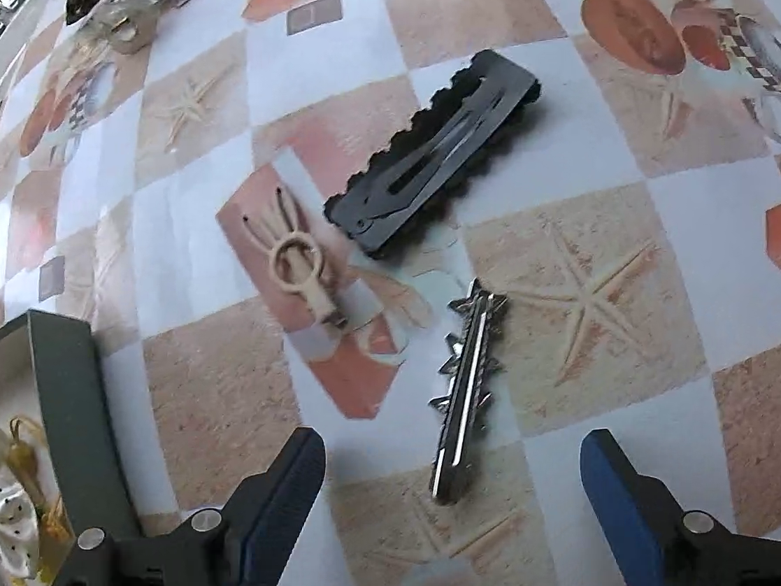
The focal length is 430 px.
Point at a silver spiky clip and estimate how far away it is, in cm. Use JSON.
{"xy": [470, 359], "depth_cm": 12.1}
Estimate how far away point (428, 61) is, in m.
0.140
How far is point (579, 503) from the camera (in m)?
0.119
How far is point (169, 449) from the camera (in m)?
0.131
